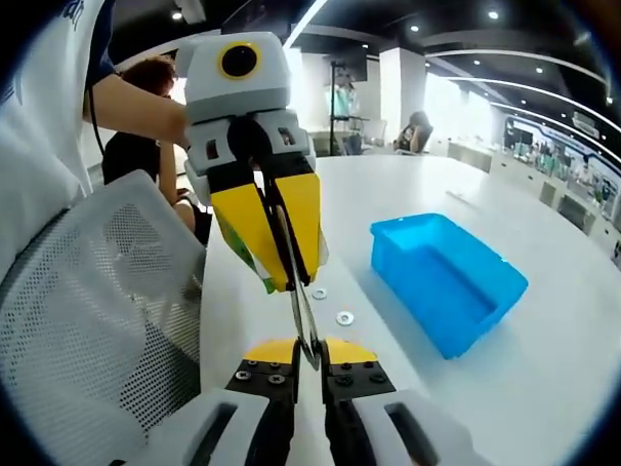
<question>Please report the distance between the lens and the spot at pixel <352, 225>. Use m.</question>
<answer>It's about 0.345 metres away.</answer>
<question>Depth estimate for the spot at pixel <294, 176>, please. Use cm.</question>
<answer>10.2 centimetres, roughly.</answer>
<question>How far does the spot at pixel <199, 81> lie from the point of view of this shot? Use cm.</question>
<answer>Close to 10.4 centimetres.</answer>
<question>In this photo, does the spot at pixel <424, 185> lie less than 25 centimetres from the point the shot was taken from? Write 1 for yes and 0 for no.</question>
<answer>0</answer>
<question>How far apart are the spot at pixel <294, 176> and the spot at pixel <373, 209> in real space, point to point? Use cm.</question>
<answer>Just about 31.9 centimetres.</answer>
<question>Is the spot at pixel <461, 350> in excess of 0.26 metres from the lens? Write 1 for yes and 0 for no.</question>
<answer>0</answer>
